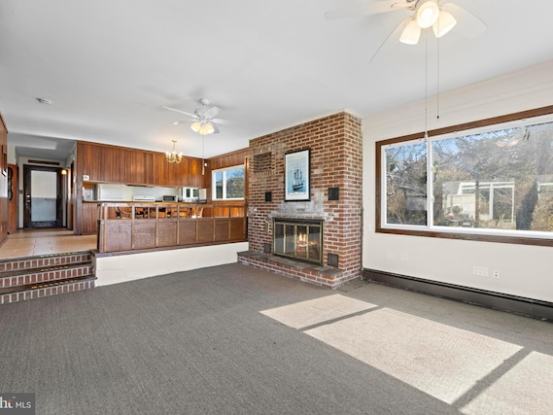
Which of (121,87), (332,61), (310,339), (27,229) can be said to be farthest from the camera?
(27,229)

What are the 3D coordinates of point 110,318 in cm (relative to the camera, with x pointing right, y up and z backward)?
(-183, -122, -296)

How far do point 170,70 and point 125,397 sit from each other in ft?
10.4

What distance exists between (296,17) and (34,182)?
10.9 metres

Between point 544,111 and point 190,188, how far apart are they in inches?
324

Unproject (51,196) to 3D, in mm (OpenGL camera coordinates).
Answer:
(-8029, 380, -9598)

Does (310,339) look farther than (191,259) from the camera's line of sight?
No

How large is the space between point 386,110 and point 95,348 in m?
4.82

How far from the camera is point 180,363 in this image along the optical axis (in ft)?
6.90

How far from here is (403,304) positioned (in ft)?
11.1

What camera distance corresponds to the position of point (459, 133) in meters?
3.66

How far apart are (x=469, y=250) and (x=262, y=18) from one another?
144 inches

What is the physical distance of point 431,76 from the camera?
3.25 metres

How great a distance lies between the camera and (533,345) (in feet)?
7.78

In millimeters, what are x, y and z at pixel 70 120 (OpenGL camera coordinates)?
(-3873, 1646, -5063)

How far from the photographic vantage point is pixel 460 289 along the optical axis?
11.5 ft

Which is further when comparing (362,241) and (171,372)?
(362,241)

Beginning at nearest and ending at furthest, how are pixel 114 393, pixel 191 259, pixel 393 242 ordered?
pixel 114 393
pixel 393 242
pixel 191 259

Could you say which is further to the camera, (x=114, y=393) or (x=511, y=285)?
(x=511, y=285)

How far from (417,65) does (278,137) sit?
9.54ft

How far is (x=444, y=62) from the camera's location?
2944mm

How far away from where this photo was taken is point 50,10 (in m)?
2.21

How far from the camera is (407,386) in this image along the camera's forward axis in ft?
6.01
